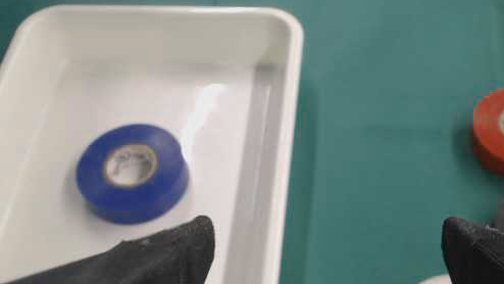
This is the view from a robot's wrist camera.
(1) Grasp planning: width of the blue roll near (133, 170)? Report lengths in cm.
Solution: 7.3 cm.
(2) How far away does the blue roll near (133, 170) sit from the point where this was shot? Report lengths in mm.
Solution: 471 mm.
